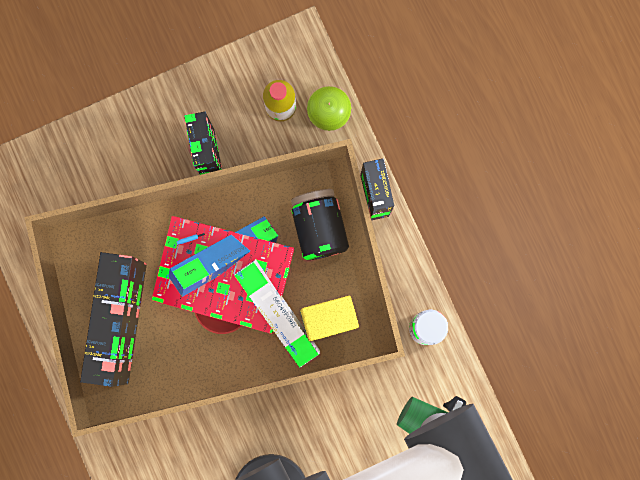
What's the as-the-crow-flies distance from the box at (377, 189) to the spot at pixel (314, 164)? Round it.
0.2 m.
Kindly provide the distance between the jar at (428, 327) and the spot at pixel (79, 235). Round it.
0.7 m.
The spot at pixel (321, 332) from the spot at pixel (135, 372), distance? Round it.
0.4 m.
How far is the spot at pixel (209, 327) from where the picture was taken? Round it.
2.2 m.
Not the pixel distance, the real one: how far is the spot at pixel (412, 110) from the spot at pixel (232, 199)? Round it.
1.0 m.
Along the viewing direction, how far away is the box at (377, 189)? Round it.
2.0 m.
